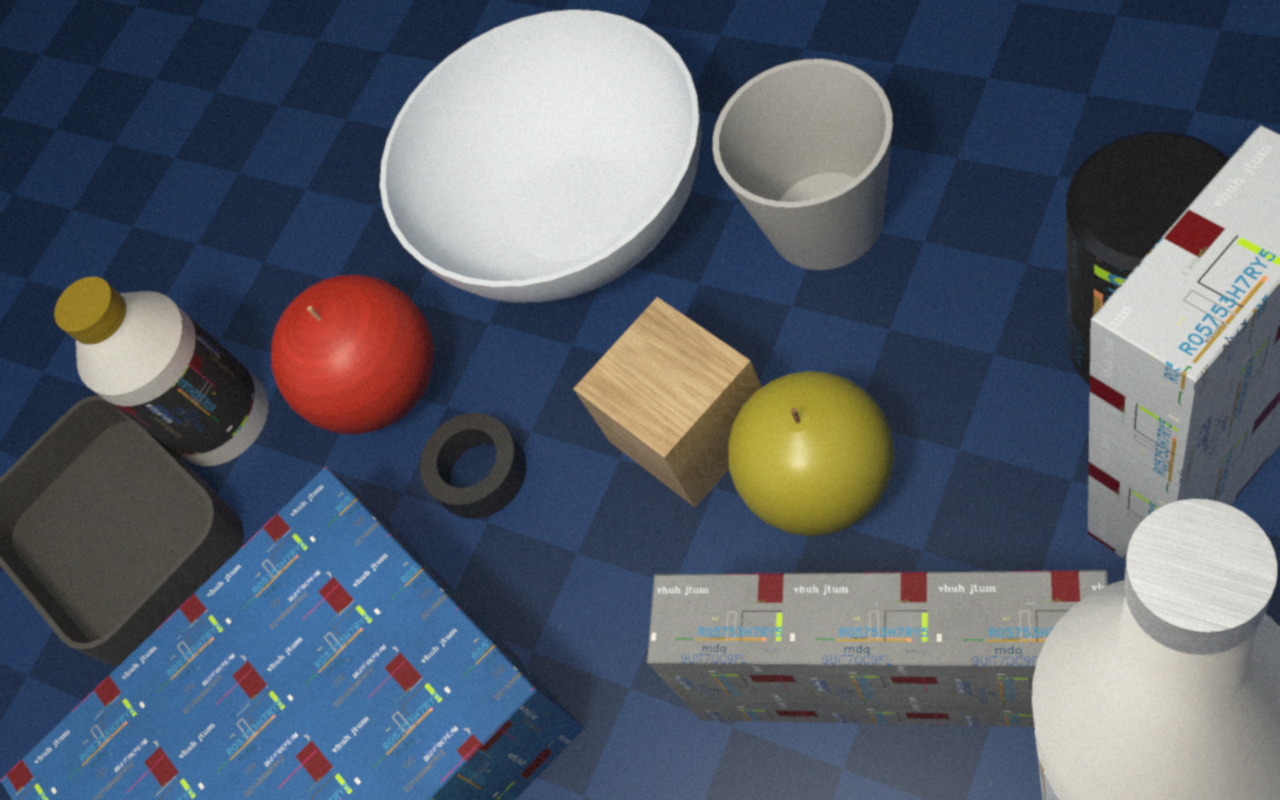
Q: Using depth, how far is the block at <670, 399> from the cup at <809, 156>? Report lengths in cm. Roughly is fine. Don't use digits.
A: Seventeen centimetres.
Q: What depth does the camera see the cup at <809, 156> at? Report lengths in cm. Roughly is fine. Don't use digits.
A: Seventy-two centimetres.
Q: camera to the point at <900, 631> distance pls
Report lengths in cm. Roughly is fine. Don't use digits.
A: Fifty-three centimetres.
Q: how far between the point at <900, 631> and the point at <987, 345>
Report lengths in cm. Roughly is fine. Don't use digits.
A: Twenty centimetres.
Q: Check: the point at <497, 640> nearer than 30 centimetres to camera?
A: No.
Q: Let me know the depth of the block at <670, 399>. Report lengths in cm. Roughly is fine. Don't use digits.
A: Sixty-four centimetres.
Q: how far between the point at <497, 640> and the box at <860, 644>
Report lengths in cm. Roughly is fine. Don't use digits.
A: Nineteen centimetres.
